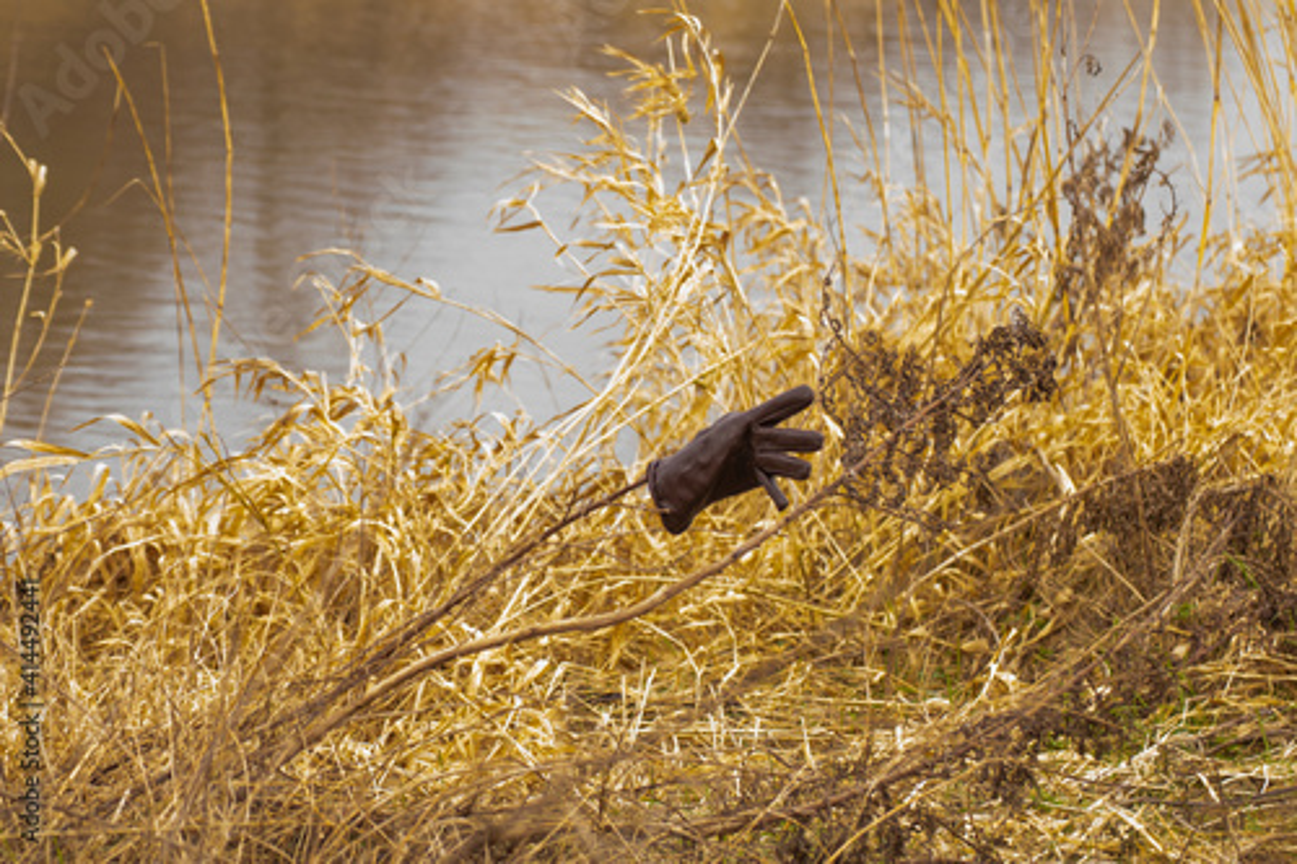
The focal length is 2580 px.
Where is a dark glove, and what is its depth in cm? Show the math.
Pixel: (735, 460)
Edges: (654, 502), (813, 400)
Apparent size = √((813 − 654)² + (502 − 400)²) = 189 px
Real size ≈ 22.0 cm
Distance from the camera = focal length × real size / apparent size = 2580 × 22.0 / 189 = 300.3 cm
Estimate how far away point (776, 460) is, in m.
2.97
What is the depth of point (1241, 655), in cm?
387.3
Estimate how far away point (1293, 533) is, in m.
3.99
